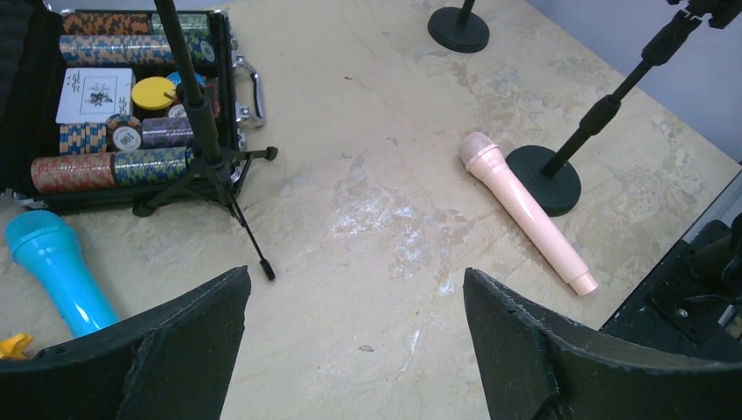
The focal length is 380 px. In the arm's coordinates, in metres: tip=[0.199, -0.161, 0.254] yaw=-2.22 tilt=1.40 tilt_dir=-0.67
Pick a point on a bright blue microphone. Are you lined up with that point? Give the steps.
Bright blue microphone: pixel (42, 240)
Spot straight below the gripper: (328, 375)
Gap right in the image ≈ -0.262 m
Gap up in the image ≈ 0.095 m
Image right, in the arm's axes = (cos(yaw), sin(yaw)) = (cos(-2.22), sin(-2.22)) = (-0.605, -0.797)
Image up, in the arm's axes = (-sin(yaw), cos(yaw)) = (0.797, -0.605)
Move = gap right × image right + gap up × image up = -0.262 × (-0.605, -0.797) + 0.095 × (0.797, -0.605) = (0.234, 0.151) m
New position = tip + move = (0.199, -0.161) + (0.234, 0.151) = (0.433, -0.010) m
Distance to move = √(0.234² + 0.151²) = 0.278 m
Lined up (within 0.02 m)? 0.278 ≥ 0.02, so no
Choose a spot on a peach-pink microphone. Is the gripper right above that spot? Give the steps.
Peach-pink microphone: pixel (480, 153)
Spot straight below the gripper: (328, 375)
Gap right in the image ≈ 0.167 m
Gap up in the image ≈ 0.253 m
Image right, in the arm's axes = (cos(yaw), sin(yaw)) = (cos(-2.22), sin(-2.22)) = (-0.605, -0.797)
Image up, in the arm's axes = (-sin(yaw), cos(yaw)) = (0.797, -0.605)
Move = gap right × image right + gap up × image up = 0.167 × (-0.605, -0.797) + 0.253 × (0.797, -0.605) = (0.101, -0.286) m
New position = tip + move = (0.199, -0.161) + (0.101, -0.286) = (0.300, -0.447) m
Distance to move = √(0.101² + (-0.286)²) = 0.303 m
Lined up (within 0.02 m)? 0.303 ≥ 0.02, so no
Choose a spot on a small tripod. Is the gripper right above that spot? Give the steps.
Small tripod: pixel (214, 161)
Spot straight below the gripper: (328, 375)
Gap right in the image ≈ -0.117 m
Gap up in the image ≈ 0.157 m
Image right, in the arm's axes = (cos(yaw), sin(yaw)) = (cos(-2.22), sin(-2.22)) = (-0.605, -0.797)
Image up, in the arm's axes = (-sin(yaw), cos(yaw)) = (0.797, -0.605)
Move = gap right × image right + gap up × image up = -0.117 × (-0.605, -0.797) + 0.157 × (0.797, -0.605) = (0.196, -0.002) m
New position = tip + move = (0.199, -0.161) + (0.196, -0.002) = (0.395, -0.163) m
Distance to move = √(0.196² + (-0.002)²) = 0.196 m
Lined up (within 0.02 m)? 0.196 ≥ 0.02, so no
